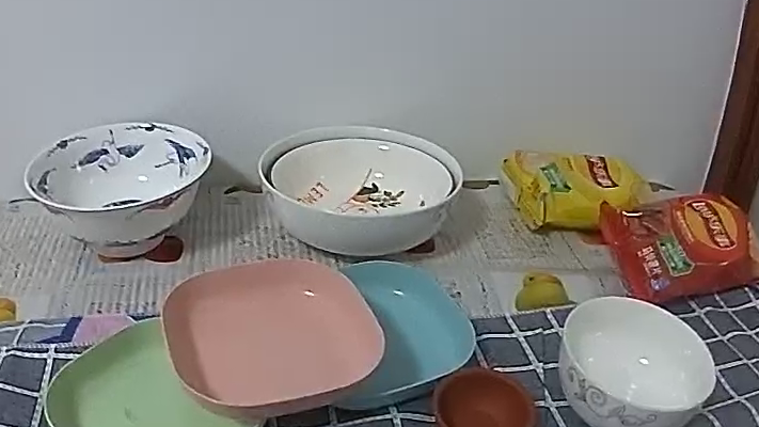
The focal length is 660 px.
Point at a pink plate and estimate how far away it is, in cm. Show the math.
Location: (271, 337)
Edge pixels: (171, 356), (373, 316)
Apparent size = √((373 - 171)² + (356 - 316)²) = 206 px
True size ≈ 14.3 cm
Depth = focal length · true size / apparent size = 660 · 14.3 / 206 = 45.8 cm
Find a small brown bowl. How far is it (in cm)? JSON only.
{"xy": [485, 414], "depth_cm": 44.6}
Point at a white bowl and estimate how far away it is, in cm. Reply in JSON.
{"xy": [633, 370], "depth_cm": 46.6}
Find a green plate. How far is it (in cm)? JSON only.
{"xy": [116, 405], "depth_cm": 45.8}
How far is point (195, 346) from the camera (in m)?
0.464
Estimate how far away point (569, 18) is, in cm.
66.2
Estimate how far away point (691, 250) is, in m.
0.553
